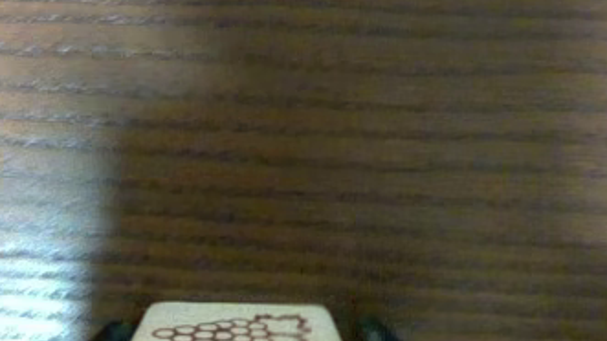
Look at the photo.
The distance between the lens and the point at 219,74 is nine centimetres.
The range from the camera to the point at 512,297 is ten centimetres.
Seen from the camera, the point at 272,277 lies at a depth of ten centimetres.
